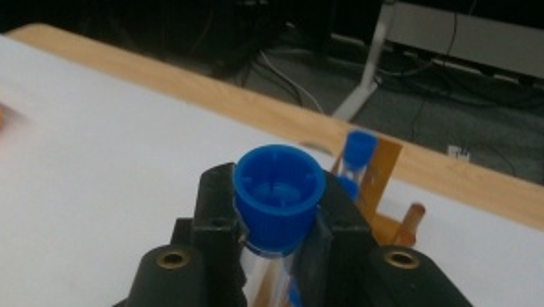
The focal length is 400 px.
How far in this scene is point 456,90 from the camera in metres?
1.921

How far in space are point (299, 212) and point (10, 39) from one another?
0.648 metres

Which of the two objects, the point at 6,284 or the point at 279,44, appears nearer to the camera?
the point at 6,284

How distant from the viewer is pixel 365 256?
0.243 ft

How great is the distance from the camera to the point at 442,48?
161.3 cm

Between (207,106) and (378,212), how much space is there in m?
0.261

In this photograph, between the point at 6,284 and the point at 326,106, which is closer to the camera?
the point at 6,284

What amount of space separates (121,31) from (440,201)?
1563 mm

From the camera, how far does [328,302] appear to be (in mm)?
79

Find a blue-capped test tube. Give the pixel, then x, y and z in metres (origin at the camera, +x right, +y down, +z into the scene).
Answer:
(275, 198), at (0.001, 0.010, 0.089)

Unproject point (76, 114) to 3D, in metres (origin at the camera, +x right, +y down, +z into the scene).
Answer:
(-0.220, -0.045, 0.427)

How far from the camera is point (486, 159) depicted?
1.534m

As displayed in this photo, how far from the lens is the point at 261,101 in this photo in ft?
1.716

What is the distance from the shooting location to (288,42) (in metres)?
2.197

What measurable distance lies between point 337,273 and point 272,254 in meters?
0.016

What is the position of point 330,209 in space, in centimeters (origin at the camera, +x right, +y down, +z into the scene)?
(1.2, 1.2, 8.3)

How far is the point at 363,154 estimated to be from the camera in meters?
0.216

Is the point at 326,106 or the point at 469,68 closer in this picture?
the point at 326,106
